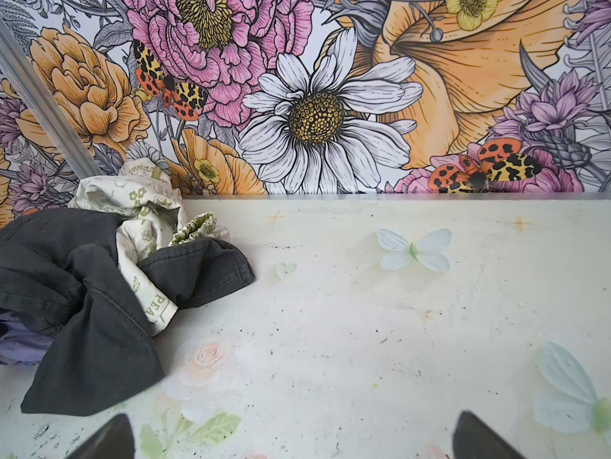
Question: Where is the black garment at (47,274) left-right relative to the gripper fingers, and how far?
1. left 29.7 cm
2. right 29.7 cm
Answer: 1.

Question: How far to go forward till I'm level with the black garment at (47,274)?
1. 28.0 cm
2. 119.1 cm
3. 13.6 cm
4. 57.8 cm
Answer: 1.

